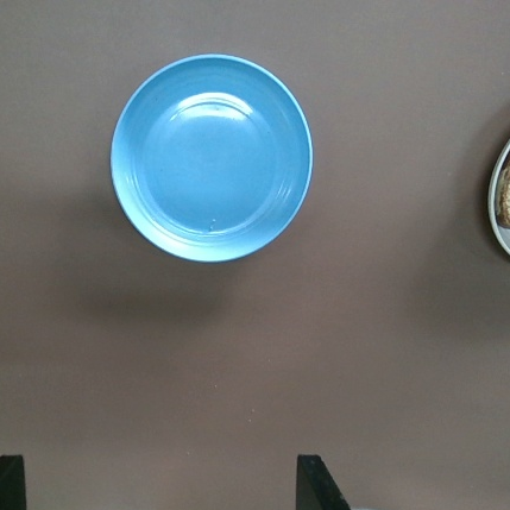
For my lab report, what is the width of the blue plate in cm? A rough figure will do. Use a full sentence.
Side to side, the width of the blue plate is about 20 cm.

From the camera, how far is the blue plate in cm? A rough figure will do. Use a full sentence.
The blue plate lies at roughly 47 cm from the camera.

